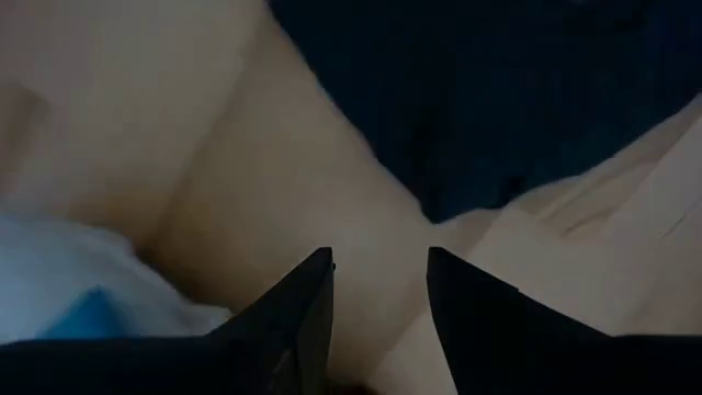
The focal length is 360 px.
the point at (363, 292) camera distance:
19.2 cm.
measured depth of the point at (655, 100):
16.4 cm.
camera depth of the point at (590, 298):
19.1 cm.
